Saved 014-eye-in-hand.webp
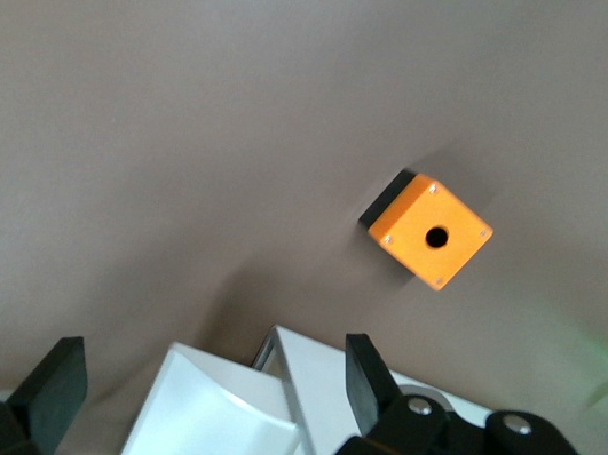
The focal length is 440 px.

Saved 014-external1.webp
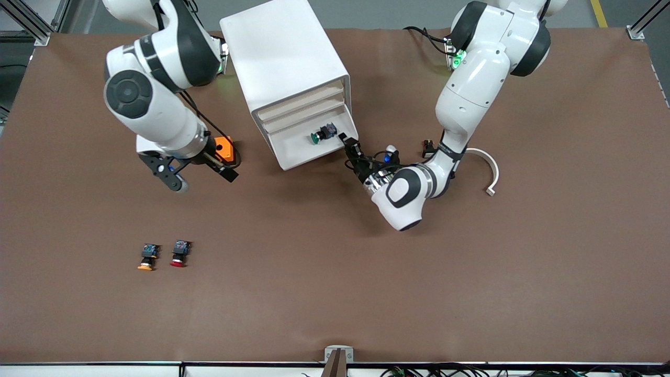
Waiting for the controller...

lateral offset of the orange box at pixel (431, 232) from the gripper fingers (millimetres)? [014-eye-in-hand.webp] 180 millimetres to the right
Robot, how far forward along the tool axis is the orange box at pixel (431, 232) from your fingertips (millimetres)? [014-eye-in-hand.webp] approx. 230 millimetres
